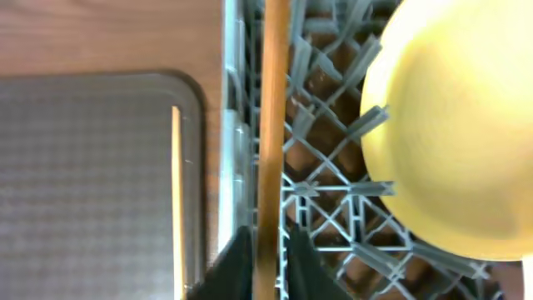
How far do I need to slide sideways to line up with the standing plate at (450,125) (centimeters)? Right: 13.4 centimeters
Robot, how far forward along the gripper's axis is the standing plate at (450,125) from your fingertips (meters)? 0.112 meters
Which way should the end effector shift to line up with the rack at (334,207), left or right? Right
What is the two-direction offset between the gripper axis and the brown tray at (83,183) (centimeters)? Left: 18.7 centimeters / down: 7.6 centimeters
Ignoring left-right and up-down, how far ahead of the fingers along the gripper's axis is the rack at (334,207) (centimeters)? 13.7 centimeters
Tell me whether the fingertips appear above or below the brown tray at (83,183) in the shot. Below
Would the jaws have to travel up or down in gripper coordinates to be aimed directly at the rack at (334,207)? Down
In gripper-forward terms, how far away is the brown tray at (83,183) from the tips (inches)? 6.4 inches
